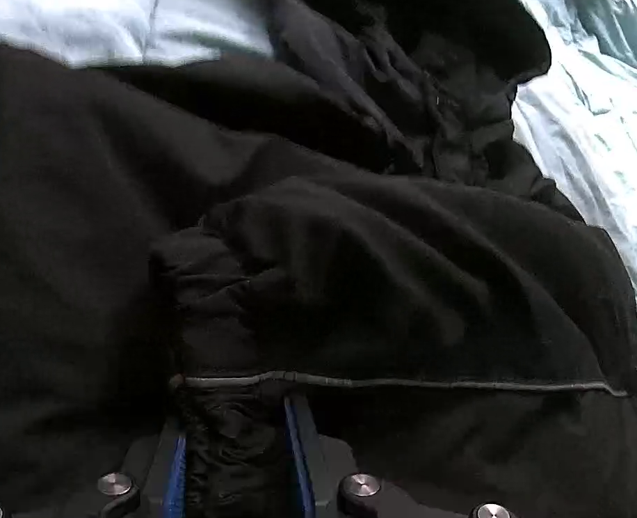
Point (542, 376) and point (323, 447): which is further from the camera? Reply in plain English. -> Farther: point (542, 376)
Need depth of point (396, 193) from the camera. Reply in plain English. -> Close to 13.3 centimetres.
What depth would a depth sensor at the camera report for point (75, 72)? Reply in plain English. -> About 11.5 centimetres.
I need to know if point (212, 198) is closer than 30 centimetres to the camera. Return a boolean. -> True
